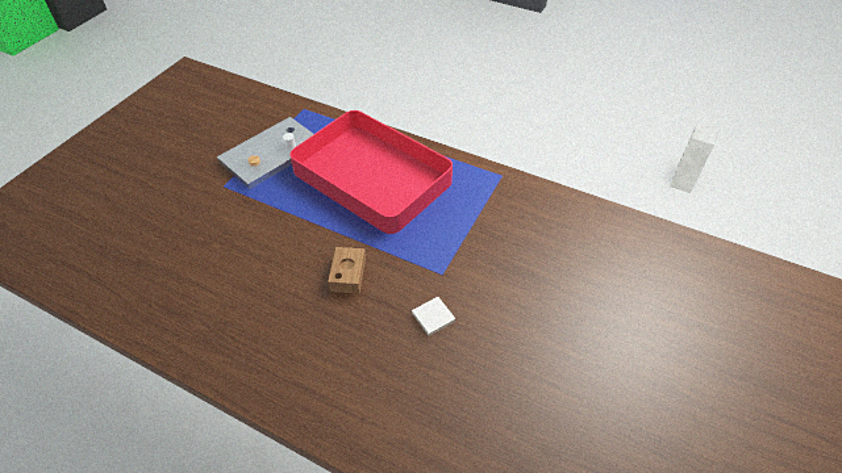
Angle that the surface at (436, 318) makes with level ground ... 1 deg
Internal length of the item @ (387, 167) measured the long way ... 27.5 centimeters
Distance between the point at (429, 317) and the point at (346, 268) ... 17.0 centimeters
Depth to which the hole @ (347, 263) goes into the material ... 0.8 centimeters
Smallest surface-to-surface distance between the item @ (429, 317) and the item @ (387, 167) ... 16.7 centimeters
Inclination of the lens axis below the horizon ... 49 deg
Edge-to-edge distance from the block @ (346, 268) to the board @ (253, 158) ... 25.6 centimeters
